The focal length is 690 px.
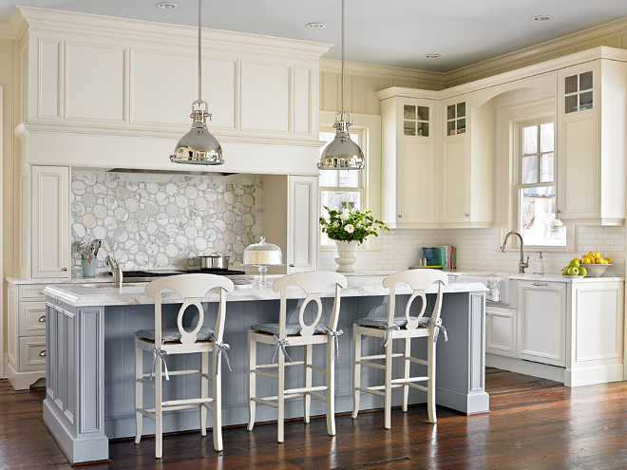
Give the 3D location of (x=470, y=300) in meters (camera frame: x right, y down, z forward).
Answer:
(1.09, 0.45, 4.78)

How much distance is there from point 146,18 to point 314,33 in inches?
60.8

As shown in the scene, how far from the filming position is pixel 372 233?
705 cm

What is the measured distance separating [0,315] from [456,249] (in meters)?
4.81

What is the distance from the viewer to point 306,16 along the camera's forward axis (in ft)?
19.6

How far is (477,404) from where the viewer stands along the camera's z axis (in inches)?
188

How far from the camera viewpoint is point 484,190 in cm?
729

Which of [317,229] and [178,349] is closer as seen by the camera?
[178,349]

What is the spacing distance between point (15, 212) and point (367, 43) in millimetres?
3639

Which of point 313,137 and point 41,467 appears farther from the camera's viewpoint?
point 313,137

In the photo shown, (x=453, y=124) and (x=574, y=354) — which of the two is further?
(x=453, y=124)

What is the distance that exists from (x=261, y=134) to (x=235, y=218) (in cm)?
102

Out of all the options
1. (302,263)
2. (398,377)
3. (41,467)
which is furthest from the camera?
(302,263)

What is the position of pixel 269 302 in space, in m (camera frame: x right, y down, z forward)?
(-0.29, 0.44, 4.51)

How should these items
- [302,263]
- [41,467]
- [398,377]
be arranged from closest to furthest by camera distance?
[41,467] < [398,377] < [302,263]

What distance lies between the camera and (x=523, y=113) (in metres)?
7.05

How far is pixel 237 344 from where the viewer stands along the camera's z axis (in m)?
4.44

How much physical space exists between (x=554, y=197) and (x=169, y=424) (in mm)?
4438

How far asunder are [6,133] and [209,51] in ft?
6.35

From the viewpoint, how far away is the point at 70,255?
5762 millimetres

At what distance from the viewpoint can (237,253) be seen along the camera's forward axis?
6.98 metres

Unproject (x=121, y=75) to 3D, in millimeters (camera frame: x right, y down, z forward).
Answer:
(-1647, -1367, 5898)

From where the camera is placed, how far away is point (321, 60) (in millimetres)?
7234
